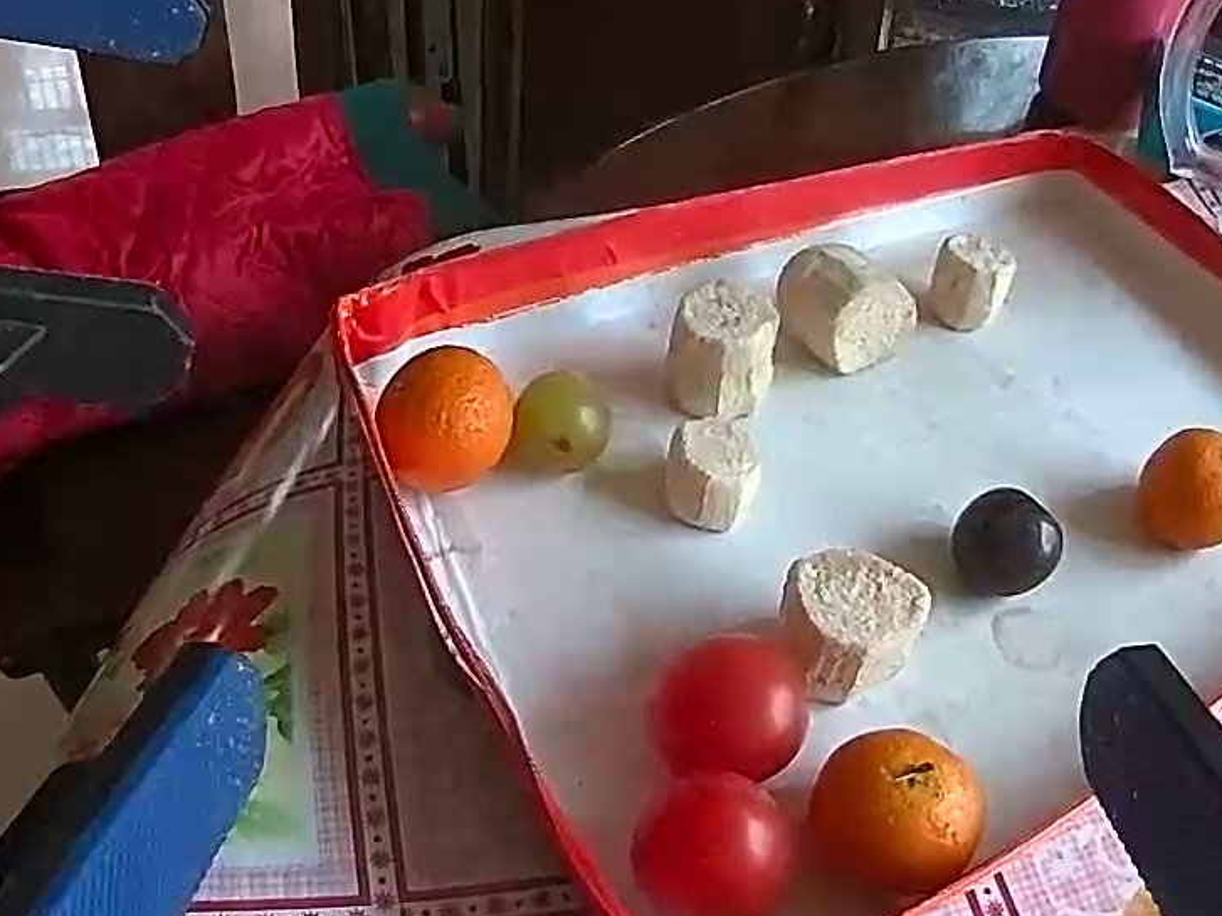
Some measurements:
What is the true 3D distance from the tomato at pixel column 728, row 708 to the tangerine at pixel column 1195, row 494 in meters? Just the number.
0.147
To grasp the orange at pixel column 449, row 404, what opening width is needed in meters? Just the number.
0.033
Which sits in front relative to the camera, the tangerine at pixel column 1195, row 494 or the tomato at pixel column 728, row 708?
tomato
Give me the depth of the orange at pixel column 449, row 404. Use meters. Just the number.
0.242
